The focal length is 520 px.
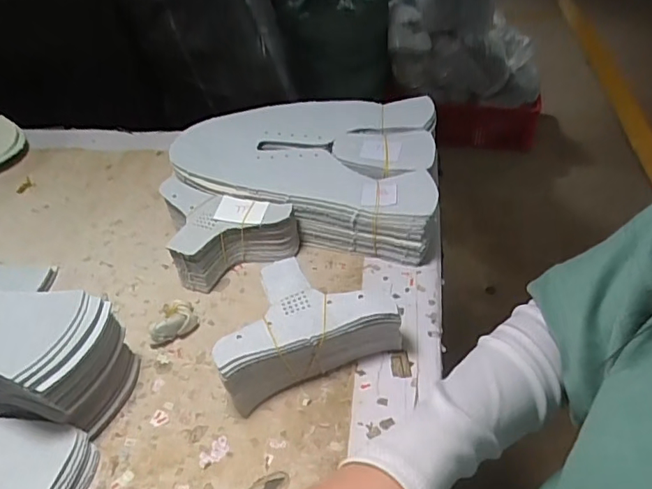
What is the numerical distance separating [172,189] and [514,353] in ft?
1.061

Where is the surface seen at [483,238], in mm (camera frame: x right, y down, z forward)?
(478, -18, 1570)

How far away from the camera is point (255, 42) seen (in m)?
1.871

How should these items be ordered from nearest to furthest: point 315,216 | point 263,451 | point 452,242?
point 263,451 → point 315,216 → point 452,242

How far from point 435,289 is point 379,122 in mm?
202

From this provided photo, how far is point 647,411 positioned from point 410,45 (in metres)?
1.838

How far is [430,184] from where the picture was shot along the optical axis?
0.493 metres

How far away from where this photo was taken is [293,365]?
36.8 cm

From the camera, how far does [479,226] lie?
61.97 inches

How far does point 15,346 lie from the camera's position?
1.061ft

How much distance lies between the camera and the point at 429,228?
0.433m

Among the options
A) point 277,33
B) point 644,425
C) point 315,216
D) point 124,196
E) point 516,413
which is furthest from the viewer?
point 277,33

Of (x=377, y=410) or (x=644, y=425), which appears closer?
(x=644, y=425)

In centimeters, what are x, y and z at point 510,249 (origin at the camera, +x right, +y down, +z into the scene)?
(58.2, 1.7, 162.9)

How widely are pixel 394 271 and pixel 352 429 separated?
0.153 metres

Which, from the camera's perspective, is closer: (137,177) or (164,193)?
(164,193)

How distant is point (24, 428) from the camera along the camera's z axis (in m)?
0.350

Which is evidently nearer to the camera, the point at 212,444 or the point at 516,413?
the point at 516,413

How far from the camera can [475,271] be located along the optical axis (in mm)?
1531

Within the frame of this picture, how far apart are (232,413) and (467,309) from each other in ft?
3.897

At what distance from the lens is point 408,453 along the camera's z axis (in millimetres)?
267

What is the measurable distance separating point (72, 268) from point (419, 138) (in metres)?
0.359

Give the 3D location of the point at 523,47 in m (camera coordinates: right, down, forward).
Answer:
(0.718, -0.718, 1.881)
